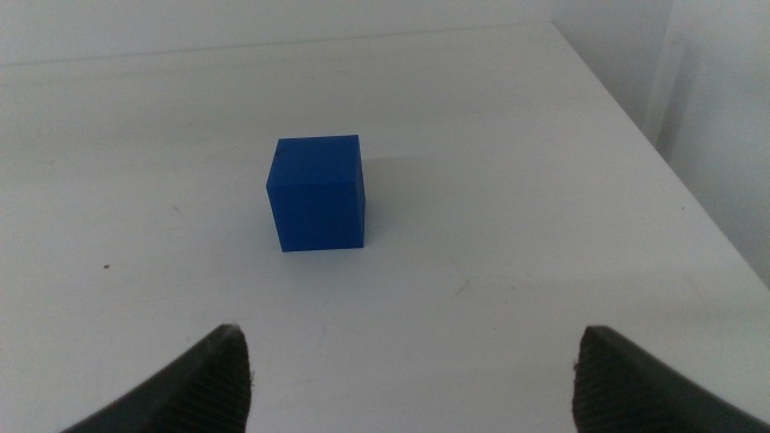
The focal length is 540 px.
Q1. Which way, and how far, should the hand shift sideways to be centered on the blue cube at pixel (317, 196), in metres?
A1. left: 0.044 metres

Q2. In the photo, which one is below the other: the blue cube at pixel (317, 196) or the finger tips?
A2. the finger tips

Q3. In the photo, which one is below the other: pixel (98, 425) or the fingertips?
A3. pixel (98, 425)

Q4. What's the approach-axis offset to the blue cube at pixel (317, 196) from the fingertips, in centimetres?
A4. roughly 19.0 centimetres

